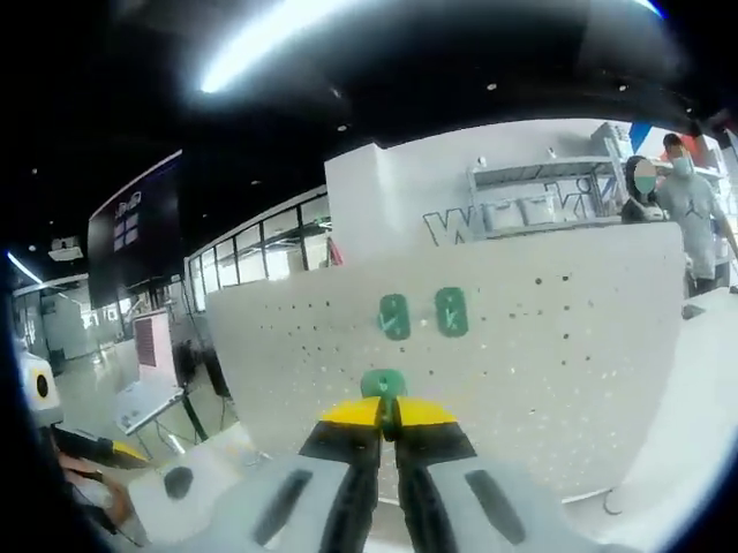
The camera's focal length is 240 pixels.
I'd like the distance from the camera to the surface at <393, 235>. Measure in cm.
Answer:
266.4
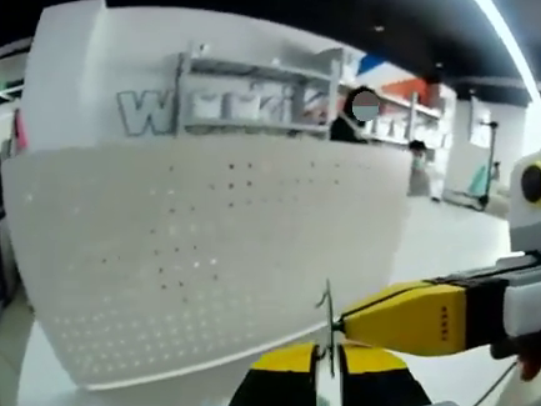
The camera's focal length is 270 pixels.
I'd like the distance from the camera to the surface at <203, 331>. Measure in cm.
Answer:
37.4
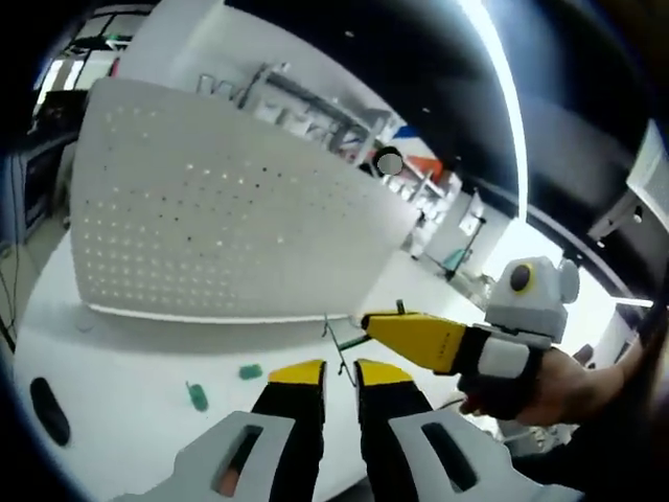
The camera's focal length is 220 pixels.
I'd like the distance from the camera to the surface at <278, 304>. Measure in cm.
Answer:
46.0
